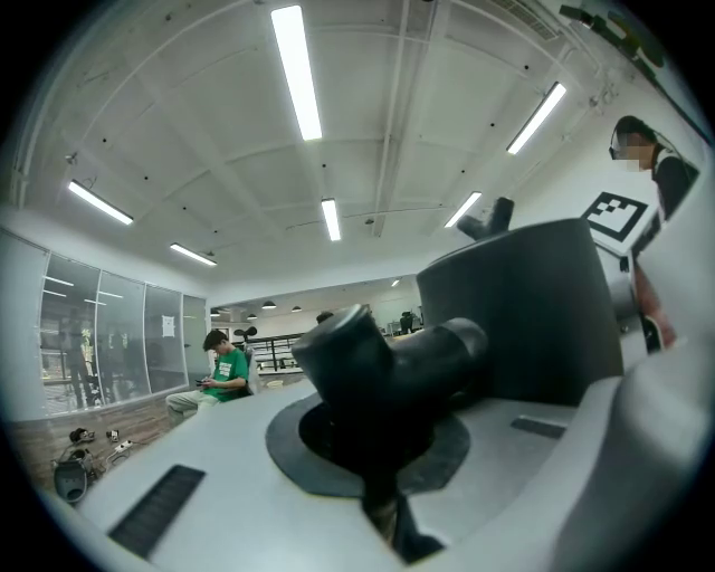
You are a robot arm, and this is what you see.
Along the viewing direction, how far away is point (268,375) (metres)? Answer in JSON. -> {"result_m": 3.86}
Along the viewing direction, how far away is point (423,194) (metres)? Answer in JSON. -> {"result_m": 3.27}
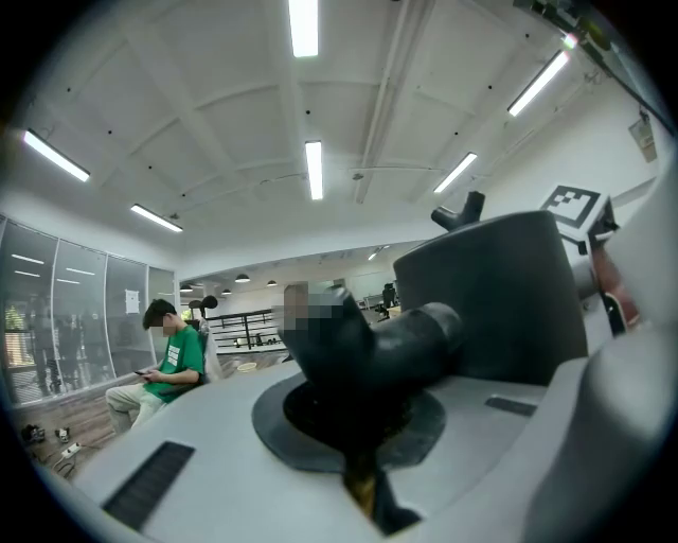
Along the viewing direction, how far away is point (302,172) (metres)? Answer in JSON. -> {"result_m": 2.94}
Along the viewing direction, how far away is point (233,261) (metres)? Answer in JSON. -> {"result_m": 3.61}
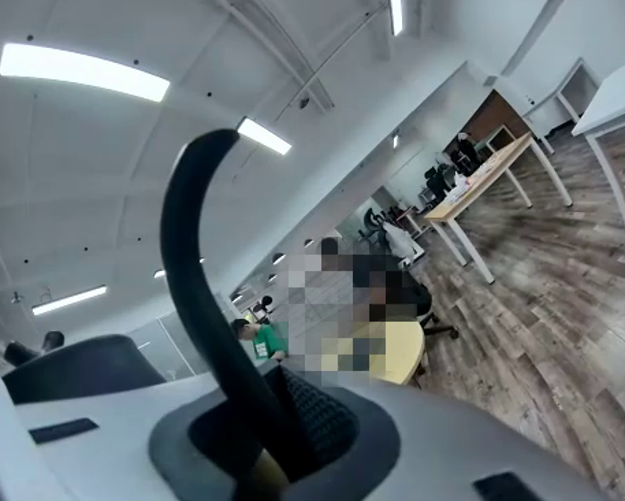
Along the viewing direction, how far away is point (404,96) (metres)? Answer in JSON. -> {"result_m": 3.41}
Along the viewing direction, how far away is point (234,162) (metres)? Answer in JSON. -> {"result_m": 3.64}
